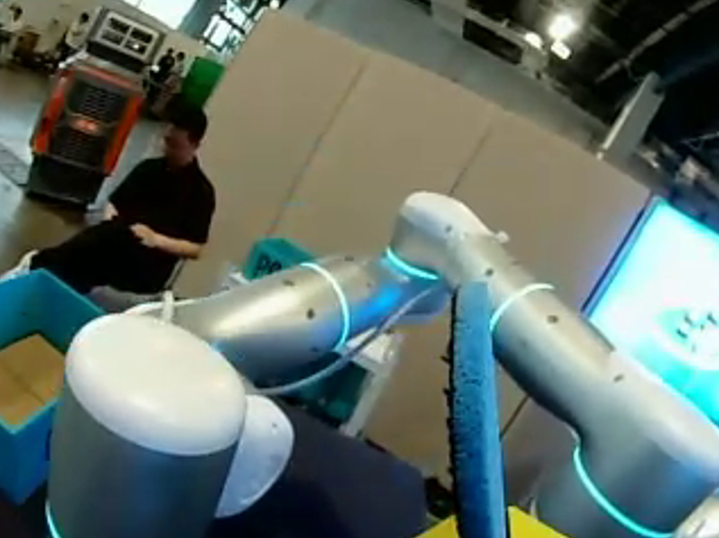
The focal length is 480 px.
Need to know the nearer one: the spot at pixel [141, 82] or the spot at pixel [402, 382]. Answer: The spot at pixel [402, 382]
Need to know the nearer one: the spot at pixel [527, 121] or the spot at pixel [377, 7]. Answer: The spot at pixel [527, 121]
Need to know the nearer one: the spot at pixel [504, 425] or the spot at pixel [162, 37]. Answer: The spot at pixel [504, 425]
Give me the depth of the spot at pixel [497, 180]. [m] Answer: About 2.11 meters
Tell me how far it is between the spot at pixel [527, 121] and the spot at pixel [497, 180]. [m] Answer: About 0.32 meters
